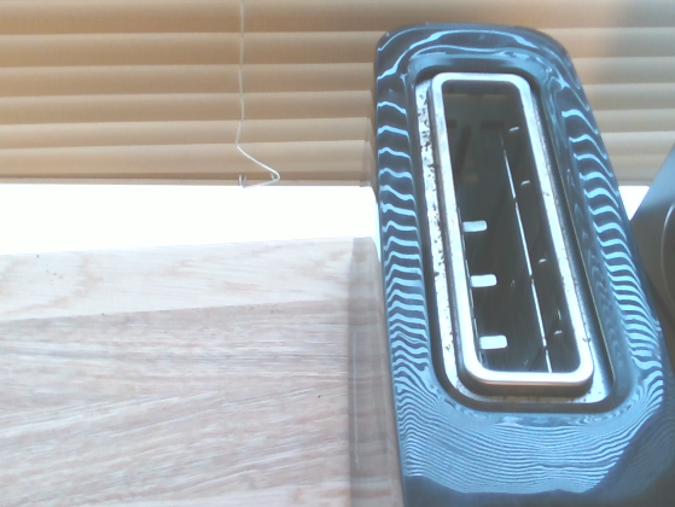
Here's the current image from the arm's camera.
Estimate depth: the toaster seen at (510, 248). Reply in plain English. Looks like 25.8 cm.
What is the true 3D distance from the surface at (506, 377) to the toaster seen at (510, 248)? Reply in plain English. Best guess: 6.8 cm.
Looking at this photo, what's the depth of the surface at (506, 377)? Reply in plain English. It's 20.2 cm away.
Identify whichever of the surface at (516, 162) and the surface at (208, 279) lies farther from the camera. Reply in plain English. The surface at (208, 279) is the farther one.
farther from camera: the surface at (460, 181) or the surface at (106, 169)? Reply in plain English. The surface at (106, 169) is further away.
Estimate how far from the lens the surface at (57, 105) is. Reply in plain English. It's 41.4 cm away.
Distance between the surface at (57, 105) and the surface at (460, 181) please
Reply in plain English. Roughly 24.2 cm.
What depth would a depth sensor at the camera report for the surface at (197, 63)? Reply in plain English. Around 39.7 cm.
